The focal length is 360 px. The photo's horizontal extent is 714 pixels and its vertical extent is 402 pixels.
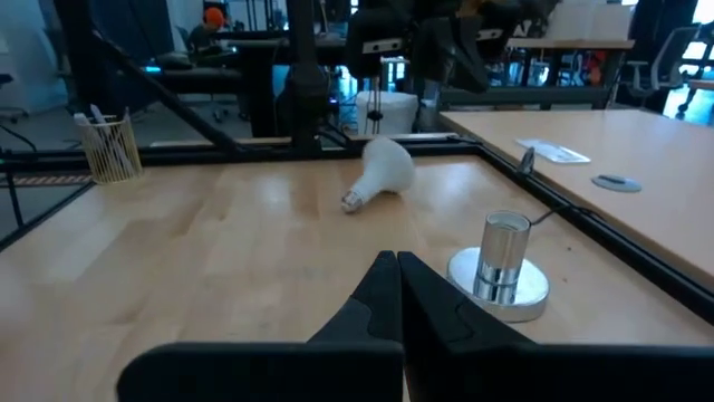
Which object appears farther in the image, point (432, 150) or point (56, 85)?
point (56, 85)

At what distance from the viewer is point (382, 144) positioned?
1.885 ft

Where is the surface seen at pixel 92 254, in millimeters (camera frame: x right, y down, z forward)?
(-313, 60, 421)

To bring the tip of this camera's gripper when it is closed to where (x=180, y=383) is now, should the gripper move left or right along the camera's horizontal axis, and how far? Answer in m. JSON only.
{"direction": "left", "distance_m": 0.029}

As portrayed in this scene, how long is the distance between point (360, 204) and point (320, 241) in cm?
10.5

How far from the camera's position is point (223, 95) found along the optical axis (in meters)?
1.12

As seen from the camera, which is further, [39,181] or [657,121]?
[657,121]

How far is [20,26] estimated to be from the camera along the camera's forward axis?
3.85 metres

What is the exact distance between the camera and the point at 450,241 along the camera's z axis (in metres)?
0.45

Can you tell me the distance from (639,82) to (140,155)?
13.406 feet

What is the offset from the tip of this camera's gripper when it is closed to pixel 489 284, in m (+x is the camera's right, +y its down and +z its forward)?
(0.109, 0.057, 0.227)

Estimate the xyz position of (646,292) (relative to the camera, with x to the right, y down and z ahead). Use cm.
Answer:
(28.4, 8.9, 35.8)

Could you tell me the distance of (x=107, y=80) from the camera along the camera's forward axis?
0.61 metres

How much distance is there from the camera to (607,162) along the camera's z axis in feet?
2.46

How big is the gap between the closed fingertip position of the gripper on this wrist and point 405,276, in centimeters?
2.2

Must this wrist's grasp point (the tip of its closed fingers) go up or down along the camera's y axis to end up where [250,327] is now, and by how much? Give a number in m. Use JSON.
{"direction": "down", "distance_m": 0.089}

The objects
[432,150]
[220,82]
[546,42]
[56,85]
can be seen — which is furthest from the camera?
[56,85]

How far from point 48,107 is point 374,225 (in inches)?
208.45

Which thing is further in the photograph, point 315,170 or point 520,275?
point 315,170

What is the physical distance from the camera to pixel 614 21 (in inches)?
86.64

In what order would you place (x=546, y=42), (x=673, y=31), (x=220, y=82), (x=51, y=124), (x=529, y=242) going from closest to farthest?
(x=529, y=242) < (x=220, y=82) < (x=546, y=42) < (x=673, y=31) < (x=51, y=124)

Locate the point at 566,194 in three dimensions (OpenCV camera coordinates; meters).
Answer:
(0.347, -0.013, 0.612)

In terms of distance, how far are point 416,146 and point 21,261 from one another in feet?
2.13

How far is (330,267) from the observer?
15.66 inches

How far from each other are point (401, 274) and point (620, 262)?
430 millimetres

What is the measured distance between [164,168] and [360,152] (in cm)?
38.3

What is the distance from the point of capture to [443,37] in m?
0.35
